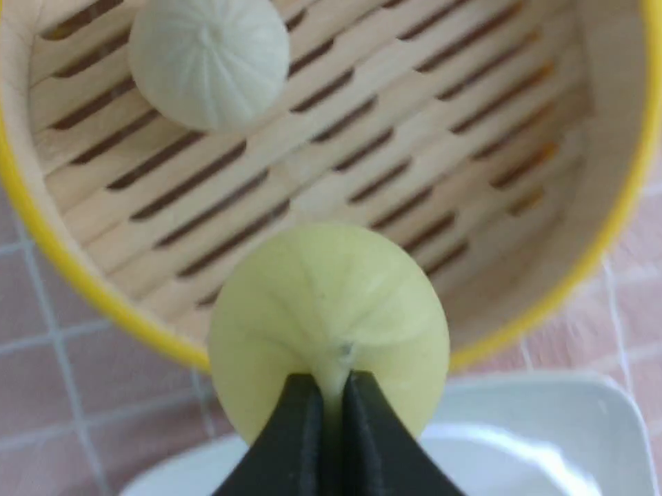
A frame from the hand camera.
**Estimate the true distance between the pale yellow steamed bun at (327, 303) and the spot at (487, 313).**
Approximately 121 millimeters

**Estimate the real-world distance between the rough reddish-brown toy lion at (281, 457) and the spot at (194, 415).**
The camera can't see the rough reddish-brown toy lion from here.

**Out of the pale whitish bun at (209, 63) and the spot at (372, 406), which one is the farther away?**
The pale whitish bun at (209, 63)

